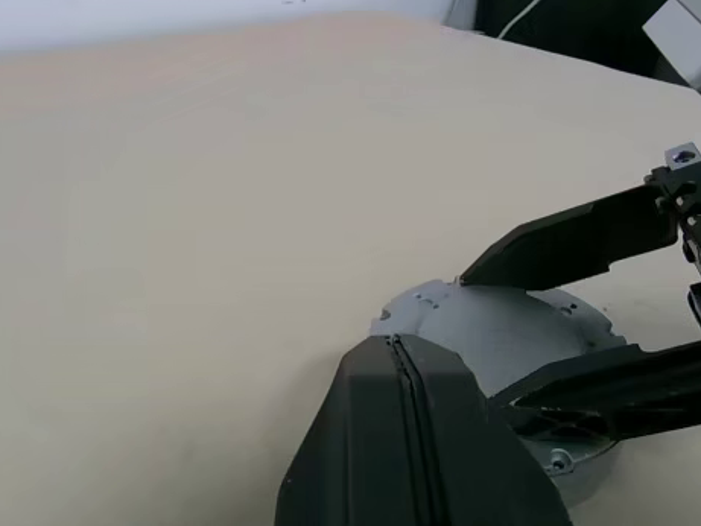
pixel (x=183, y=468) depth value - 183 mm
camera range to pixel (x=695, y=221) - 162 mm
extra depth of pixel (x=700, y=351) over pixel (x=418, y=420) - 78 mm
